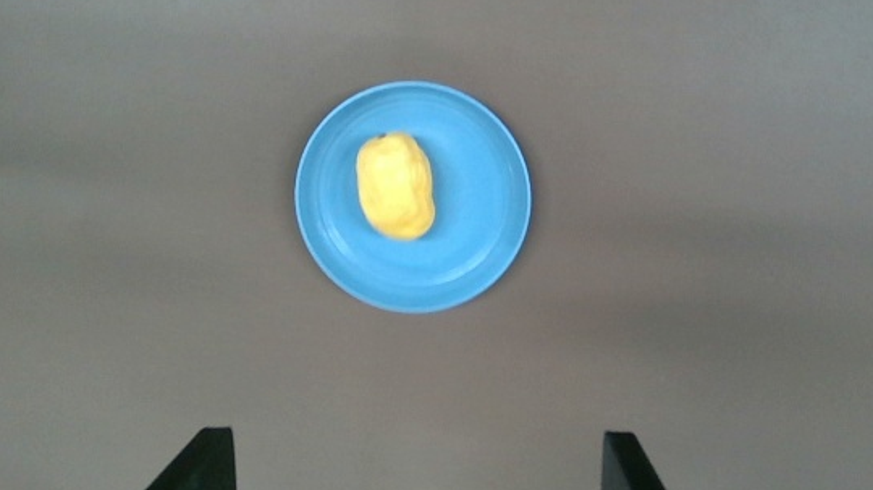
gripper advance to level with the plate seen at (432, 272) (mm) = 393
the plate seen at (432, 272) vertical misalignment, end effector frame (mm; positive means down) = 35
